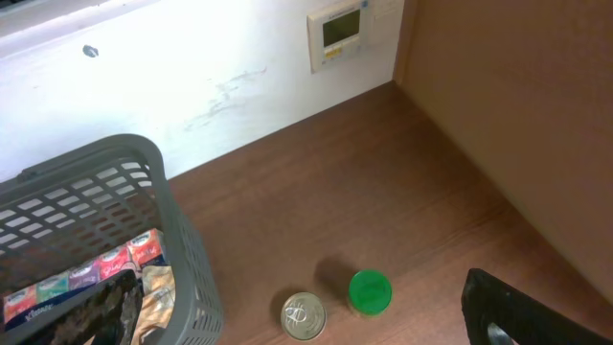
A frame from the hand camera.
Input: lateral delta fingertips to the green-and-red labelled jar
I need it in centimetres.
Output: Right by 9.9 centimetres.
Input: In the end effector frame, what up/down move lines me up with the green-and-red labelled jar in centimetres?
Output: Down by 29.0 centimetres.
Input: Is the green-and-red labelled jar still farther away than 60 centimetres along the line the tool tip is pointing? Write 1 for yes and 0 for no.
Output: 0
